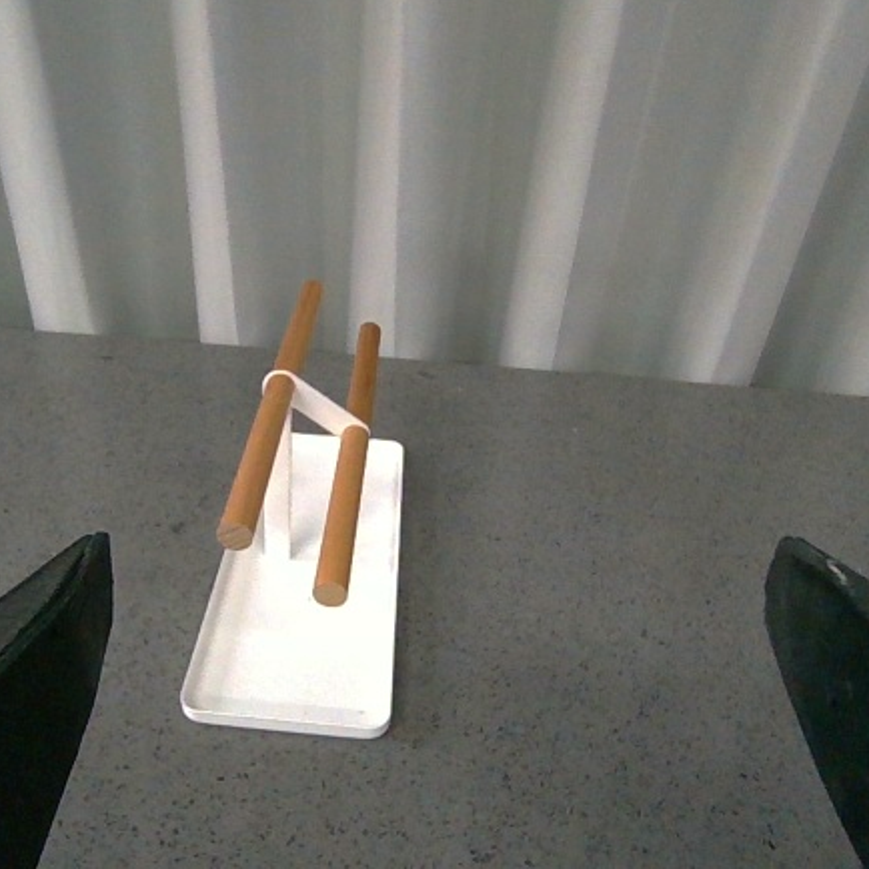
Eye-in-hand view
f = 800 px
As the gripper's camera sees it, which way, up or down, to aim at the white tray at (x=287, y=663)? Use a full sentence. -> In the gripper's camera frame, the direction toward the white tray is down.
Sideways, where's the white tray compared to the fingertips? Use a full sentence. -> The left-right offset of the white tray with respect to the end effector is 0.047 meters left.
Along the approach axis only, how far from the fingertips to the white tray? Use a full sentence. -> Along where the gripper points, the separation between its tips and the white tray is 0.220 meters.
